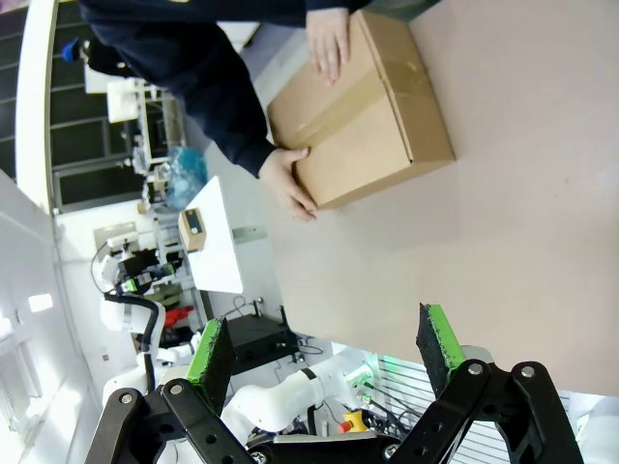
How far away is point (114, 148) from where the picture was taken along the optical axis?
15.259 feet

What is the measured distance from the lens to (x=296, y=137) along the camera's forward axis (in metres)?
0.649

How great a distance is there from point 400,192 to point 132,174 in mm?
5156

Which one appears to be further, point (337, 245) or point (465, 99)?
point (337, 245)

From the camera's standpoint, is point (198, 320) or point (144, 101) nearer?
point (144, 101)

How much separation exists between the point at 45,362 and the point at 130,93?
129.51 inches

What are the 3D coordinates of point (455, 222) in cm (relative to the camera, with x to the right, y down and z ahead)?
(22.4, -2.6, 51.4)

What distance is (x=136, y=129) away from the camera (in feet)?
13.394

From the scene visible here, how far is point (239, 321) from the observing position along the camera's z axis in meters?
3.379

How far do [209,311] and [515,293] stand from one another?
4.791m

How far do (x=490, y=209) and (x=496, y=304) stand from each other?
0.471 ft

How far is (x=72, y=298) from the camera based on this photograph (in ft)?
13.971

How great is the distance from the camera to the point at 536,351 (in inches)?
16.39

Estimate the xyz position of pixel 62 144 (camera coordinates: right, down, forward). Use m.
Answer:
(-3.733, -1.432, 4.238)

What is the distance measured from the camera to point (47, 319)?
3322mm

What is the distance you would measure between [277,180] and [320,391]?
1.968 feet

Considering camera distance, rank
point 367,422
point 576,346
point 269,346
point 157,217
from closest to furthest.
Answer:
1. point 576,346
2. point 367,422
3. point 269,346
4. point 157,217

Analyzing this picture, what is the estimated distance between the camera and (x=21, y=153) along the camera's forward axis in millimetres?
3781

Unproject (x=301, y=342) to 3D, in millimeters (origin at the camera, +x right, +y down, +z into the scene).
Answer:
(-76, 877, 2904)

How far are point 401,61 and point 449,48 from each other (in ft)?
0.255

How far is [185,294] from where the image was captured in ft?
15.190

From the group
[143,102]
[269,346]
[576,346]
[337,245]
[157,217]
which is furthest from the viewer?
[157,217]

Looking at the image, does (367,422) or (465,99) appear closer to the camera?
(465,99)
